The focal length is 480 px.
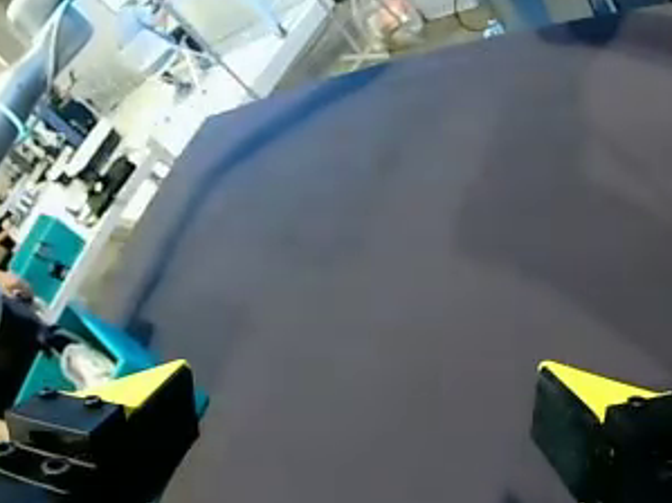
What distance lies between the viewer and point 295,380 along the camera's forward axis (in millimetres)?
541

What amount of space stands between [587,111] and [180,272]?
0.73 meters

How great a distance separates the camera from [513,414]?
14.38 inches

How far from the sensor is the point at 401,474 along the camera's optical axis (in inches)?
15.63

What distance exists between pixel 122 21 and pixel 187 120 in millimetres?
1116

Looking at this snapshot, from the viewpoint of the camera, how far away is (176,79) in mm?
4383

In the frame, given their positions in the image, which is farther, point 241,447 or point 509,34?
point 509,34

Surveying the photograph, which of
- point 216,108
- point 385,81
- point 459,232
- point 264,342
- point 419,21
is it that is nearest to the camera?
point 459,232

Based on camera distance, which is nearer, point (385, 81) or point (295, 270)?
point (295, 270)

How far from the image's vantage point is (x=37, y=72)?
2.021 ft

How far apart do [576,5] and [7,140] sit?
1.14 meters

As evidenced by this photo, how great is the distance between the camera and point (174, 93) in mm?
4316

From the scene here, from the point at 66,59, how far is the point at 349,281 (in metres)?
0.58

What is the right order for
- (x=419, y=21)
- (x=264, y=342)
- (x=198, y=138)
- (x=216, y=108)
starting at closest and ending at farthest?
(x=264, y=342)
(x=198, y=138)
(x=419, y=21)
(x=216, y=108)

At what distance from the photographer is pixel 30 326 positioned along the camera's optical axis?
0.65m

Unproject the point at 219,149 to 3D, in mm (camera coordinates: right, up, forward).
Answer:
(-283, 240, 1102)

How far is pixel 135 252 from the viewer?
3.516 ft

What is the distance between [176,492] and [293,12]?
12.177 ft

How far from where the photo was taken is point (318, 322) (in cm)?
57.2

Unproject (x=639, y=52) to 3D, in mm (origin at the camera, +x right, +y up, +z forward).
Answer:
(375, 236, 461)

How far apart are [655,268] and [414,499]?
0.29 m

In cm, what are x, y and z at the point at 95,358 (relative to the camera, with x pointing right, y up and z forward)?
(-37.0, -17.4, 65.8)

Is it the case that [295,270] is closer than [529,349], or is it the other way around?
[529,349]
